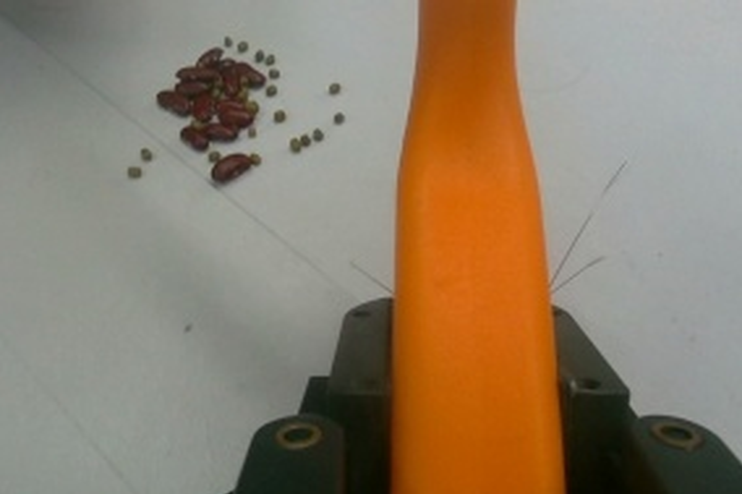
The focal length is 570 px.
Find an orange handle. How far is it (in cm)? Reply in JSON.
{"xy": [476, 453], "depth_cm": 7.3}
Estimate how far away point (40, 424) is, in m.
0.17
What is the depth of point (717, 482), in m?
0.06
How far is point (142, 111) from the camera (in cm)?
24.6
